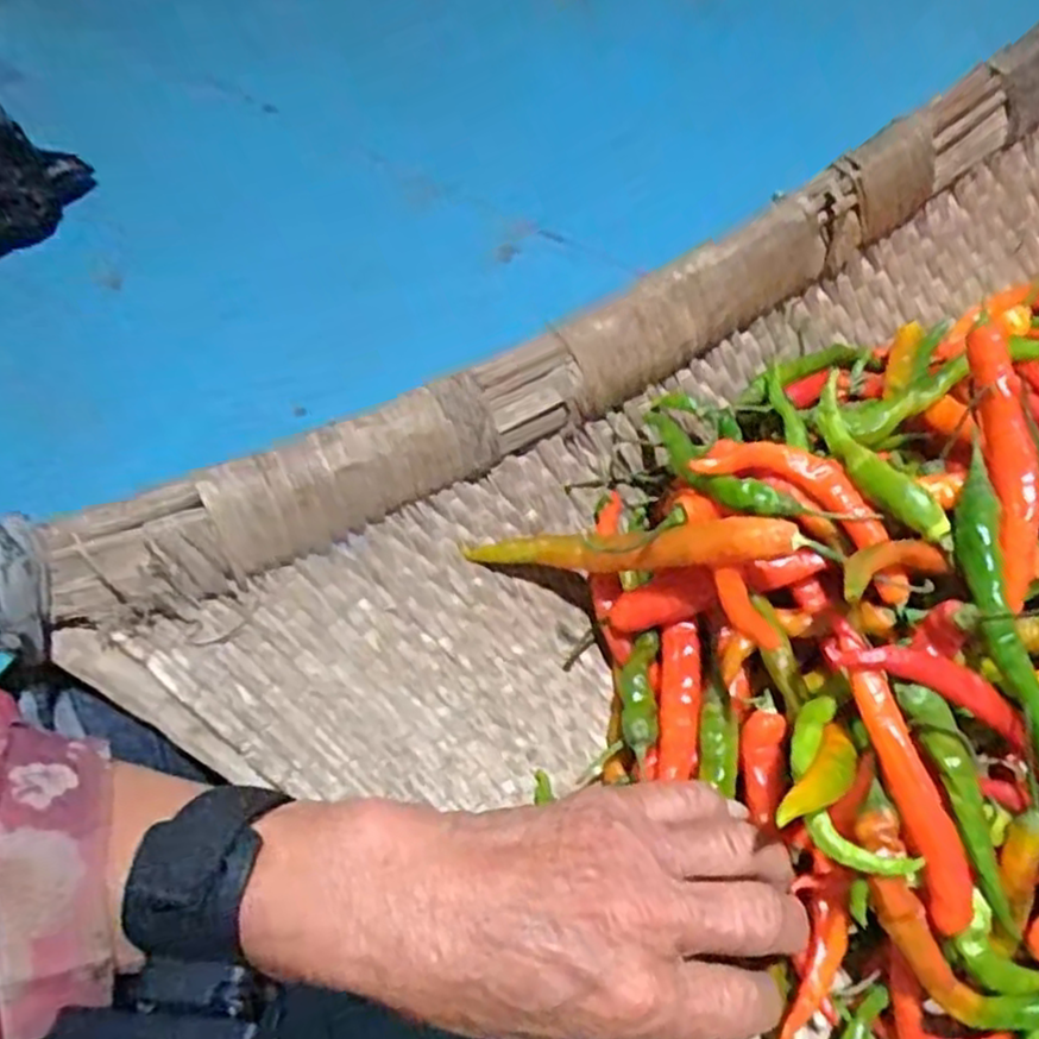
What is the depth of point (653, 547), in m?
0.326
